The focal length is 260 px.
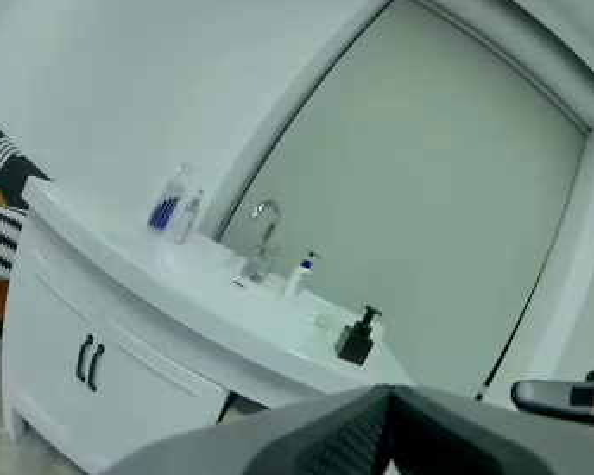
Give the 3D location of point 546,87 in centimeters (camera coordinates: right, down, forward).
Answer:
(142.4, -101.4, 99.8)

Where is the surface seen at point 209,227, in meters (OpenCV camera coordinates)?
(-0.345, -0.042, 1.079)

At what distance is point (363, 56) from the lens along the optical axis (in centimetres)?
117.0

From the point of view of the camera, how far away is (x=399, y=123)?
3.695ft

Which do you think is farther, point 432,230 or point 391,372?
point 432,230

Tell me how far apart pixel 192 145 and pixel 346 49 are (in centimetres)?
86.9

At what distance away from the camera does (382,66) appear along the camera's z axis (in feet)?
3.787

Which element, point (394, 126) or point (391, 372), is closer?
point (391, 372)

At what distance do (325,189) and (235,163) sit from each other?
383 mm

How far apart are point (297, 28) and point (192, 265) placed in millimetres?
1065

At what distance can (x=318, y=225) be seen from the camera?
1140 mm

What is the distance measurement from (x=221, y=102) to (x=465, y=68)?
1252 mm

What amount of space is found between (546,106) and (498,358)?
63.23 inches

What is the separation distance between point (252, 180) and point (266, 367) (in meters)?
0.887

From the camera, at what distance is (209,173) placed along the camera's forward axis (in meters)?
1.010

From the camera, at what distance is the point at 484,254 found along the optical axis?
1.040m

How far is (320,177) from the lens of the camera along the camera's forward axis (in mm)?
1151

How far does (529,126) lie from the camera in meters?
1.040

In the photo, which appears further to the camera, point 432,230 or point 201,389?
point 432,230

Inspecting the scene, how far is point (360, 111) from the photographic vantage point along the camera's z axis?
115.1 centimetres

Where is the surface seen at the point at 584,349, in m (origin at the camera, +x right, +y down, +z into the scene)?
(1.758, 0.726, 0.879)
